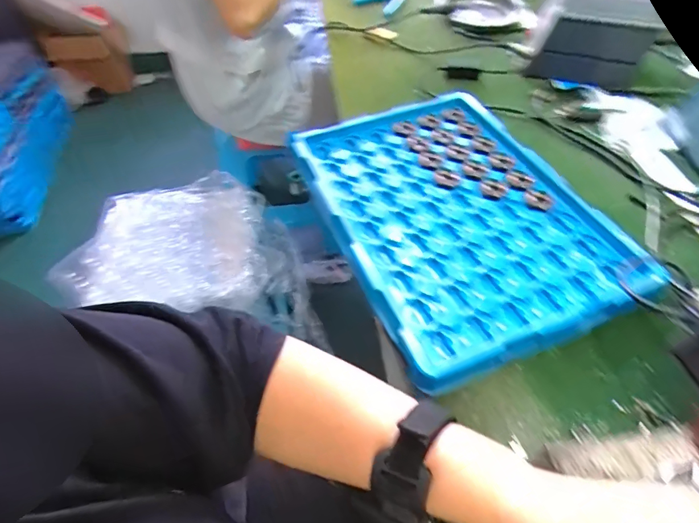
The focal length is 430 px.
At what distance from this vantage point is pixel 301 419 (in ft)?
0.939

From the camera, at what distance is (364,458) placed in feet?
0.917

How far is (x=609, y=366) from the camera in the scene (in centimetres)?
38.7

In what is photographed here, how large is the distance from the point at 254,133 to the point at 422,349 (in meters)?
0.876

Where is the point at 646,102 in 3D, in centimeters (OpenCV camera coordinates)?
(44.5, -23.8, 64.2)

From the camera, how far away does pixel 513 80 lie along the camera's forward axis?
0.692 metres

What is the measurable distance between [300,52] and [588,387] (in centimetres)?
91.7

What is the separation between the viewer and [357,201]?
0.517 metres

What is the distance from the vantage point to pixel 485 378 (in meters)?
0.375

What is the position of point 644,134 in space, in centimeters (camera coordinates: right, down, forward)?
(41.2, -17.8, 59.9)

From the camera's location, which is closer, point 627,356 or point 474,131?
point 627,356

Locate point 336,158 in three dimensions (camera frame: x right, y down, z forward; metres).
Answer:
(-0.017, -0.136, 0.566)

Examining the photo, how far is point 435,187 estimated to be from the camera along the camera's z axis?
1.713 feet

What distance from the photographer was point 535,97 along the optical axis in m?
0.641

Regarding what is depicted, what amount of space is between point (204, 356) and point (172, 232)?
692 millimetres

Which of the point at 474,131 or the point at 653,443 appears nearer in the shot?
the point at 653,443

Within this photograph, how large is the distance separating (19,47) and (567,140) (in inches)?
98.14

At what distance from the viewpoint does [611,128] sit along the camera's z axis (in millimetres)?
605

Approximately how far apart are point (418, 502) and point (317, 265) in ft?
3.764

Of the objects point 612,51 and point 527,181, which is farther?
point 612,51

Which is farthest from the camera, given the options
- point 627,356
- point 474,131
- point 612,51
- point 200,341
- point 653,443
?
point 612,51

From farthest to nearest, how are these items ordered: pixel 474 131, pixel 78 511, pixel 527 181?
pixel 474 131 → pixel 527 181 → pixel 78 511

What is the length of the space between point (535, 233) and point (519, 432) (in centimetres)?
22.1
